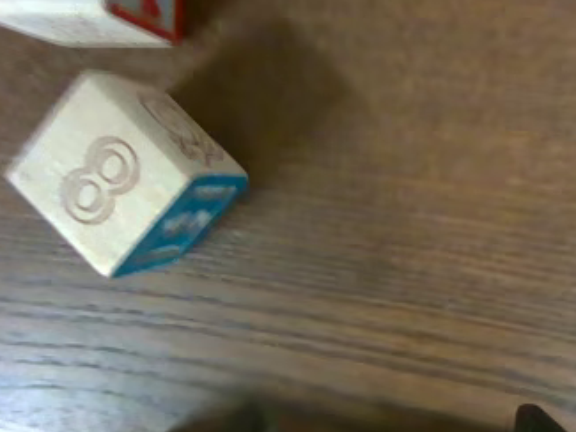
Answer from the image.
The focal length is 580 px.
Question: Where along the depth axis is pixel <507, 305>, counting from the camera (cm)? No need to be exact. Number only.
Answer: 13

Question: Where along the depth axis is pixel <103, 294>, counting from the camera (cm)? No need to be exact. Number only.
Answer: 16

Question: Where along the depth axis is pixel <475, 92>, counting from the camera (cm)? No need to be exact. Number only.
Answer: 13

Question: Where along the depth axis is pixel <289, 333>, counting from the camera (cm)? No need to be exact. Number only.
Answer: 15

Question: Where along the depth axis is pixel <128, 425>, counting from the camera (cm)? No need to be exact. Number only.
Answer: 16

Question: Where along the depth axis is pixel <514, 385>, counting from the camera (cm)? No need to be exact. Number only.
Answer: 13

